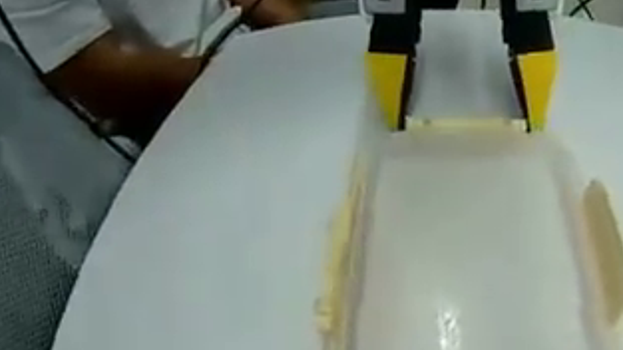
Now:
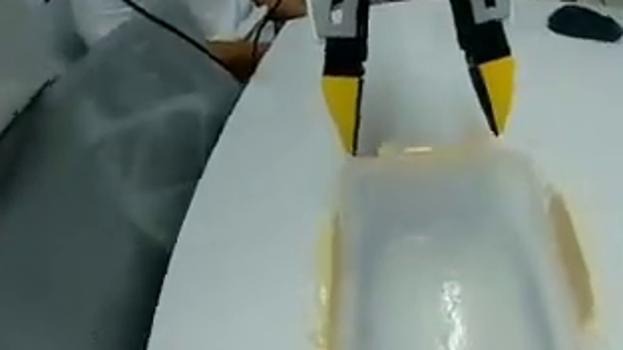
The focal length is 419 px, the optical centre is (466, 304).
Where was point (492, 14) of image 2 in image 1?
moved
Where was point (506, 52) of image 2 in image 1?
moved
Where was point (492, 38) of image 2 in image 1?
moved
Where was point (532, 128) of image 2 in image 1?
out of view
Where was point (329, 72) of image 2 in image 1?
moved
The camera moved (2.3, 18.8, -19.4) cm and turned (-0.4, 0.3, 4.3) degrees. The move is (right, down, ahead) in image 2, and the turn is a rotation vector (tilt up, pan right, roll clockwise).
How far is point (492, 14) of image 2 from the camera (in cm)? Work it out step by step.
In image 1: it moved, so can't triangulate
Estimated depth ≈ 18.5 cm
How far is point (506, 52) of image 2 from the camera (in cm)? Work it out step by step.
In image 1: it moved, so can't triangulate
Estimated depth ≈ 20.0 cm
